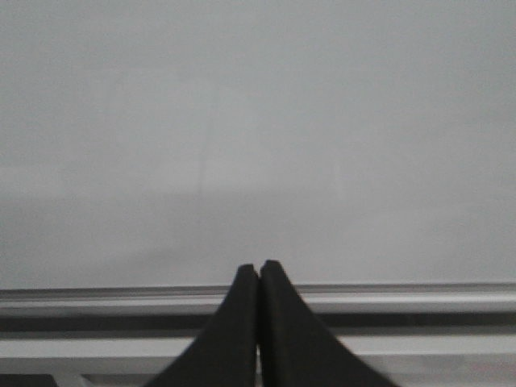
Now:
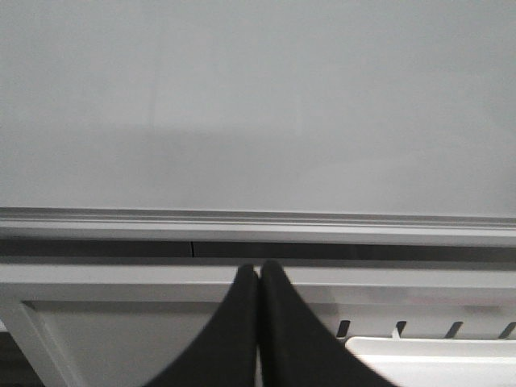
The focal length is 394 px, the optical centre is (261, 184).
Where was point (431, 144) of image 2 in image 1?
[470, 213]
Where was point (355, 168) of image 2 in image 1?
[396, 239]
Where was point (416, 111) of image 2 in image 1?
[451, 184]
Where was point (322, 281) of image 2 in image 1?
[371, 350]
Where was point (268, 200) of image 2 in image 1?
[311, 272]
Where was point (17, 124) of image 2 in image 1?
[85, 217]
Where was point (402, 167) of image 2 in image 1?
[443, 236]
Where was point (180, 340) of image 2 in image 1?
out of view
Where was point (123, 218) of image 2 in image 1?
[176, 294]
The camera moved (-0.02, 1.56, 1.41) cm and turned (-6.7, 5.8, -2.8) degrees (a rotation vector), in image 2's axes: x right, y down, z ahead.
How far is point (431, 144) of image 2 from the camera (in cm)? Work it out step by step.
In image 1: (470, 213)
Lens distortion: small
Corrected for the turn = (470, 213) rotated by (6.7, -5.8, 2.8) degrees = (420, 175)
Disparity in y = 175 - 144 = 31 px
Pixels from centre = 175 - 184 = -9 px
Depth = (focal length * move down - pixels from centre * move ahead) / disparity = (394 * 1.56 - (-9) * 1.41) / 31 = (614.64 - (-12.69)) / 31 = 627.33 / 31 = 20.2 cm
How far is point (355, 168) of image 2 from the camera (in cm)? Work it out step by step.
In image 1: (396, 239)
Lens distortion: small
Corrected for the turn = (396, 239) rotated by (6.7, -5.8, 2.8) degrees = (350, 197)
Disparity in y = 197 - 168 = 29 px
Pixels from centre = 197 - 184 = 13 px
Depth = (focal length * move down - pixels from centre * move ahead) / disparity = (394 * 1.56 - 13 * 1.41) / 29 = (614.64 - 18.33) / 29 = 596.31 / 29 = 20.6 cm
